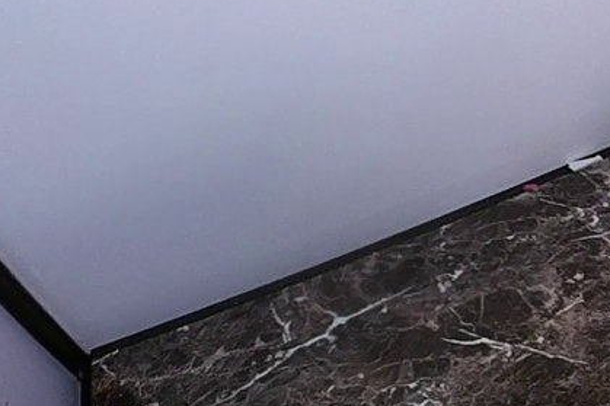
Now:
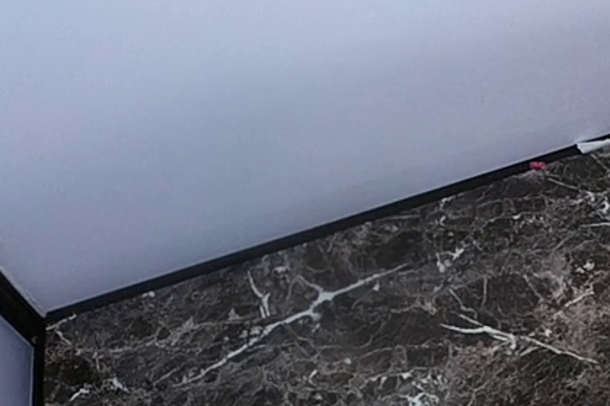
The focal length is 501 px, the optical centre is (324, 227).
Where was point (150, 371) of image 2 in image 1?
[187, 395]
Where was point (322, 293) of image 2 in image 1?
[336, 318]
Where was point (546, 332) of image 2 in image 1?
[539, 339]
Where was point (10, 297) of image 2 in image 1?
[58, 336]
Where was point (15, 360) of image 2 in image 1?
[64, 392]
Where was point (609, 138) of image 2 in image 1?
[599, 155]
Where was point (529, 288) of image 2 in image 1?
[522, 301]
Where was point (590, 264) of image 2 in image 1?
[580, 274]
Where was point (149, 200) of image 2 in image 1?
[179, 244]
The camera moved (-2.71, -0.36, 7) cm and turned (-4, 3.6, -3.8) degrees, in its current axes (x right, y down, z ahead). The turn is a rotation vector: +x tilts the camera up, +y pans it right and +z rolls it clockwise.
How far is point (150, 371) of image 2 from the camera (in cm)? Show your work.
In image 1: (187, 395)
Lens distortion: too large to triangulate
Depth ≈ 51.2 cm
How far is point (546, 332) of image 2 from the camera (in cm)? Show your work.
In image 1: (539, 339)
Lens distortion: too large to triangulate
Depth ≈ 47.9 cm
